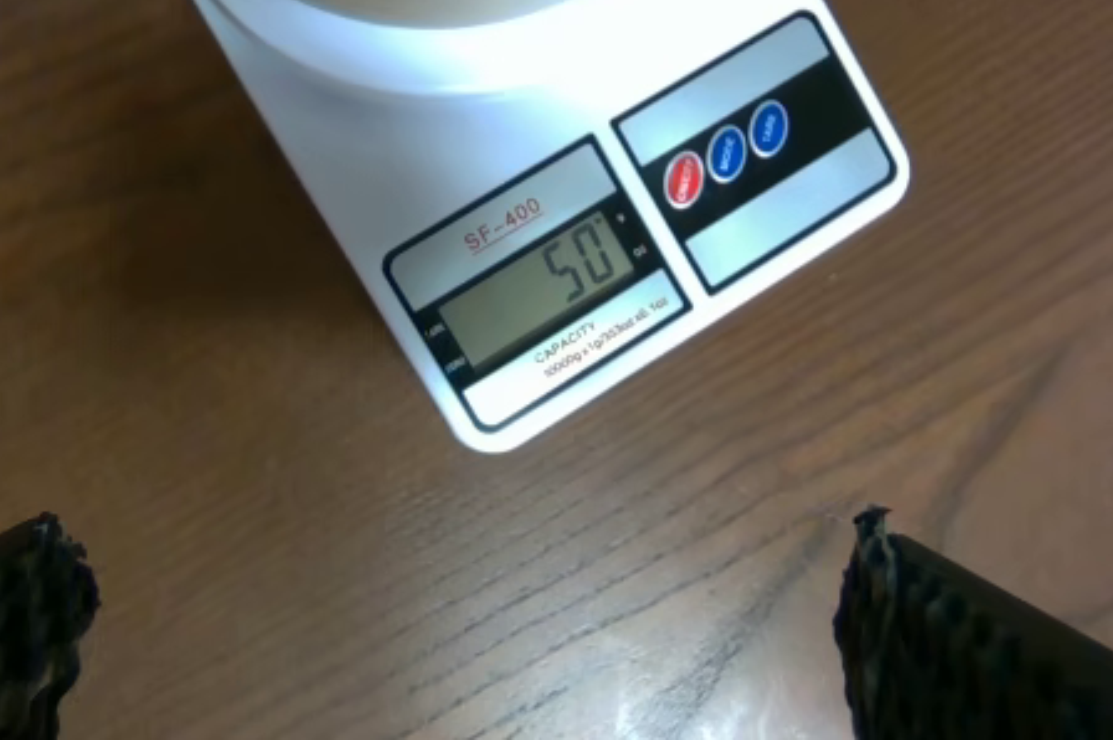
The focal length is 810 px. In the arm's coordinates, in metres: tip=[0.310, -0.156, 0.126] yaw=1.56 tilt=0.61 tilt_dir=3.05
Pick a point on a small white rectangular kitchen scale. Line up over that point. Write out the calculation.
Small white rectangular kitchen scale: pixel (314, 58)
Spot straight below the gripper: (440, 484)
Offset right in the picture ≈ -0.034 m
Offset up in the picture ≈ 0.108 m
Picture right, in the arm's axes = (cos(yaw), sin(yaw)) = (cos(1.56), sin(1.56)) = (0.011, 1.000)
Picture up, in the arm's axes = (-sin(yaw), cos(yaw)) = (-1.000, 0.011)
Move = offset right × picture right + offset up × picture up = -0.034 × (0.011, 1.000) + 0.108 × (-1.000, 0.011) = (-0.108, -0.033) m
Target = tip + move = (0.310, -0.156) + (-0.108, -0.033) = (0.202, -0.189) m
Length of the move = √((-0.108)² + (-0.033)²) = 0.113 m
Lined up to begin with (within 0.02 m)? 0.113 ≥ 0.02, so no
